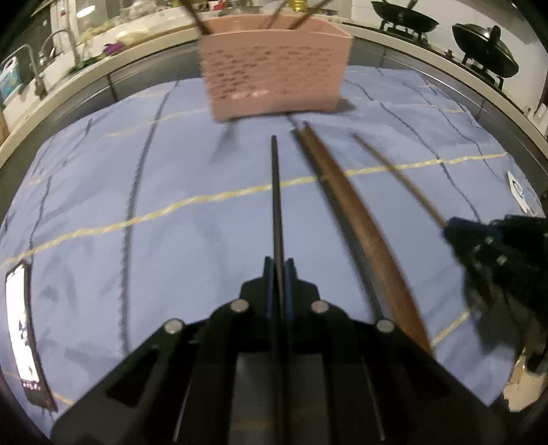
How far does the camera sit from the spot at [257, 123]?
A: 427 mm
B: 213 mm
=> B
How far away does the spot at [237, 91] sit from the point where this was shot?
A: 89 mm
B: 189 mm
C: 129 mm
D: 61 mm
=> B
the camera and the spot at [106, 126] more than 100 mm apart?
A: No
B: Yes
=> B
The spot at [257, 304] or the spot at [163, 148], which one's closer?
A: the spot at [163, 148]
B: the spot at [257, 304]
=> B
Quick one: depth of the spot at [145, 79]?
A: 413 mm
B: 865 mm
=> A
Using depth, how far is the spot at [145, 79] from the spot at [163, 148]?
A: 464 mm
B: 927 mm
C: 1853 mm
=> A
